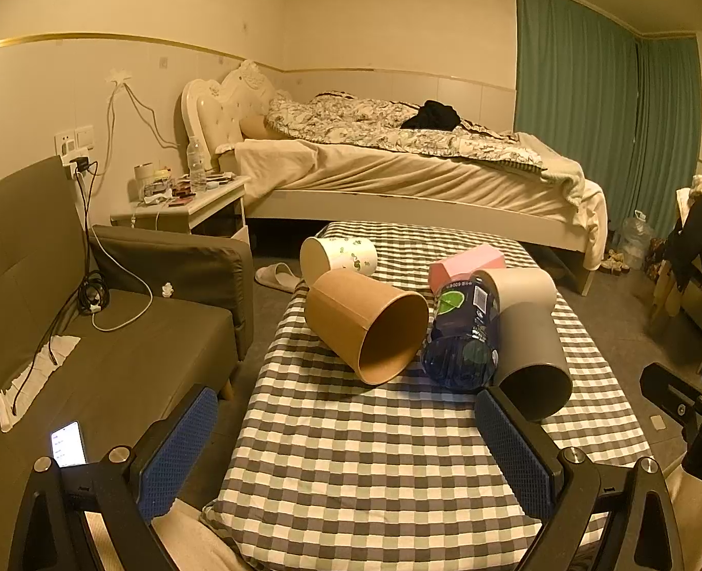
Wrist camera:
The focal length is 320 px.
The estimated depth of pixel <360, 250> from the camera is 0.39 m.
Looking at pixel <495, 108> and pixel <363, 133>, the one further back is pixel <495, 108>.
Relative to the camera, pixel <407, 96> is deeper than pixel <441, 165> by 1.12 m.
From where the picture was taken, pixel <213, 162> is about 1.35 m away.
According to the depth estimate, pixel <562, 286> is 1.48 m from the camera.
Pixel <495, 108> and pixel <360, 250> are 2.76 m apart.
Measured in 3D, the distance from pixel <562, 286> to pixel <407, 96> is 1.98 m.
